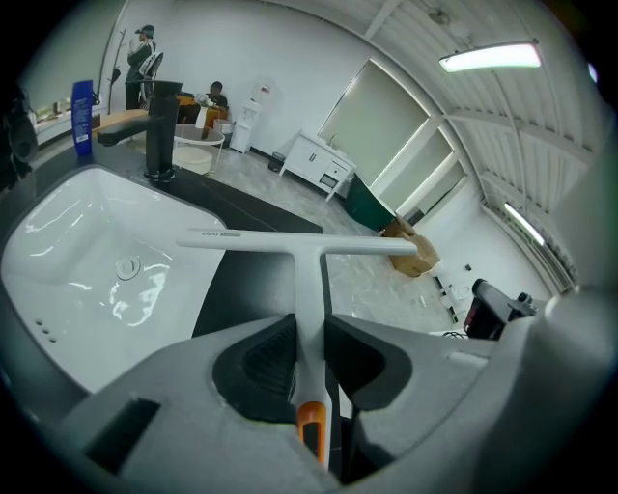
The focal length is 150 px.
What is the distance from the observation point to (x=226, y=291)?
6.59 inches

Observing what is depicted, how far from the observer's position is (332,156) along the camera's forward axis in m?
2.08

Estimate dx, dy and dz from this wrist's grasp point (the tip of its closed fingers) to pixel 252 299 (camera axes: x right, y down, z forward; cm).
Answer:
(-8.5, 2.1, 6.9)

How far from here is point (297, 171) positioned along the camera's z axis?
7.420ft

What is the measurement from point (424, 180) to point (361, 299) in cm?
326.5

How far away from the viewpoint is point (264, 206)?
0.993ft

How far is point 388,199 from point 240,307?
3.74m

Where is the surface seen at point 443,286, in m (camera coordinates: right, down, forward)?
(4.045, 1.291, 3.418)

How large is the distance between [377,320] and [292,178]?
2.49 metres

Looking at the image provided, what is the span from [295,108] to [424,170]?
9.717 feet

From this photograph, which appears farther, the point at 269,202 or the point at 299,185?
the point at 299,185

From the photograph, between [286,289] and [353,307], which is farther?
[353,307]

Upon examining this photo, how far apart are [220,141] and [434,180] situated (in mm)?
4126

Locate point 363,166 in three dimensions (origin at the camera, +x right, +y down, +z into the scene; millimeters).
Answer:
(1097, -1598, 2704)

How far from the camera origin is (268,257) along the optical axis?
0.23m

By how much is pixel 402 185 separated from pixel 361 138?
1.43 m

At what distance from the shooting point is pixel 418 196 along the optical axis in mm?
2963

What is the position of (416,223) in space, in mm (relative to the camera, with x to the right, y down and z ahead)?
(3033, -582, 3605)

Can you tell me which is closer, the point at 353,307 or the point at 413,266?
the point at 353,307

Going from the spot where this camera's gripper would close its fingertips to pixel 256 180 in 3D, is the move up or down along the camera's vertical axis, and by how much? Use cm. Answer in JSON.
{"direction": "up", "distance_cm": 91.3}

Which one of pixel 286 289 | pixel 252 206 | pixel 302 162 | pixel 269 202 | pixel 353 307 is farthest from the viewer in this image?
pixel 302 162

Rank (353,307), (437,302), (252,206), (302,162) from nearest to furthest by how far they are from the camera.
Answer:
1. (252,206)
2. (353,307)
3. (302,162)
4. (437,302)

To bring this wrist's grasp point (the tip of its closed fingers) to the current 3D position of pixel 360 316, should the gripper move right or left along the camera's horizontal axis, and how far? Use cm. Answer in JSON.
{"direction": "right", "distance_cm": 46.9}

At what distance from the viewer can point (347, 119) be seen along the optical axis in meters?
2.08

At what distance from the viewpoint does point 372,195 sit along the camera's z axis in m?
2.27

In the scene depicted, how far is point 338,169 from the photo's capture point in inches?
87.25

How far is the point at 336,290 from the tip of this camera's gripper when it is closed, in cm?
130.2
